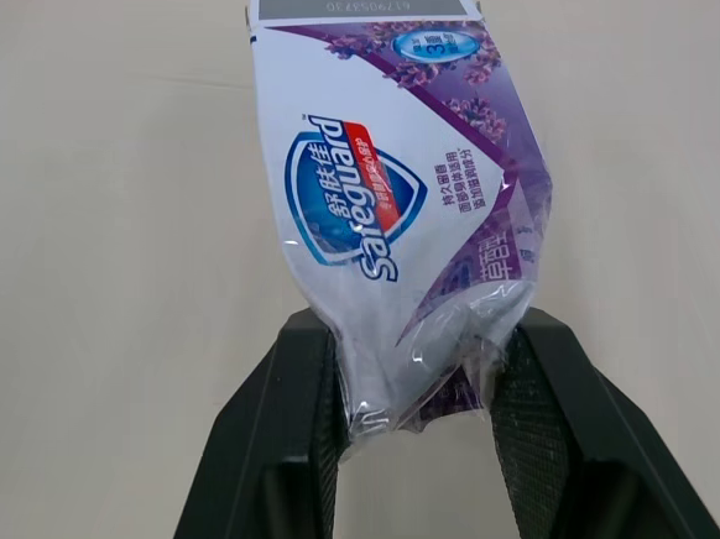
1. Check which of pixel column 401, row 126 and pixel column 348, row 399 is farther from the camera.
Pixel column 401, row 126
2. Which is the closer of the two, pixel column 238, row 417 or pixel column 394, row 53?
Pixel column 238, row 417
3. I want to know how far pixel column 394, row 53 is from the purple pack at column 391, row 190. (Unit: cm) A rough figure will do.
~4 centimeters
4. Range to the purple pack at column 391, row 190? (Unit: cm) A rough figure will do.
~9 centimeters
5. What's the range from the camera to pixel column 413, row 5? (Unit: cm) A rough figure will do.
~13 centimeters
